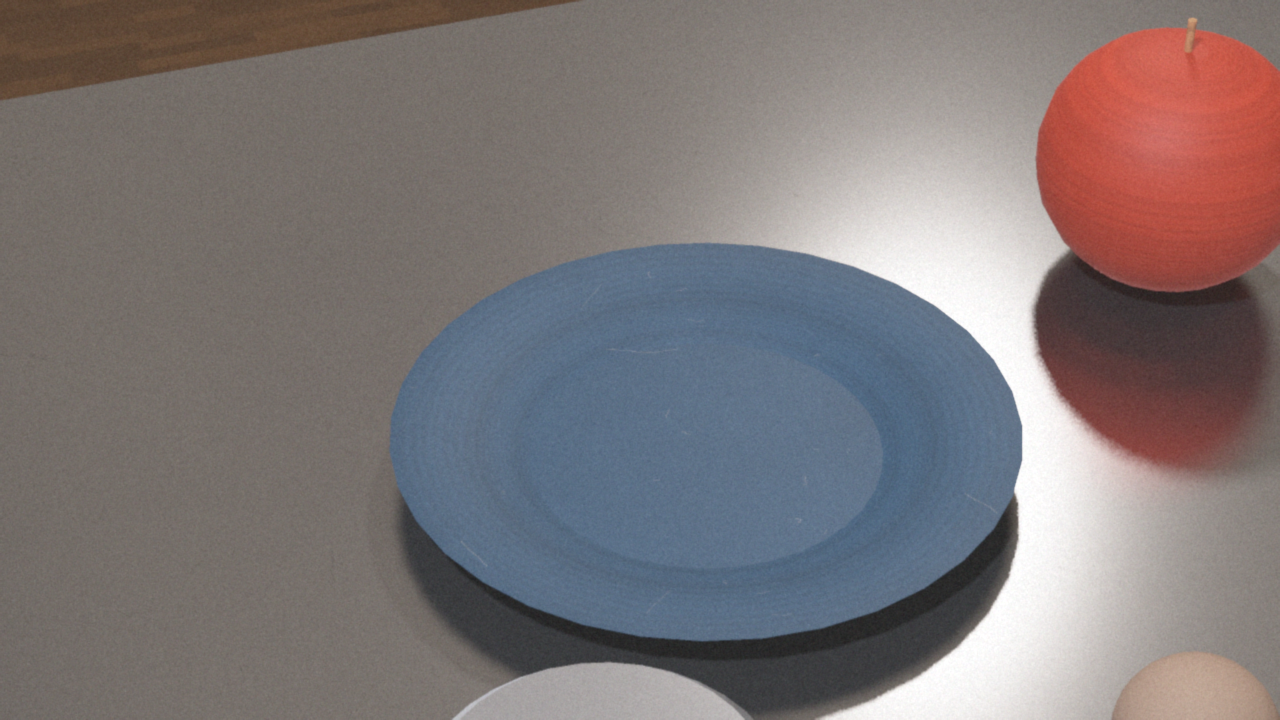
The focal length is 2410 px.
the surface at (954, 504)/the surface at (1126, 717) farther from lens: The surface at (954, 504)
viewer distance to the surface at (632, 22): 888 mm
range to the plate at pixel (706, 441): 686 mm
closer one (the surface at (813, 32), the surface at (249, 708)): The surface at (249, 708)
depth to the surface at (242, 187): 802 mm
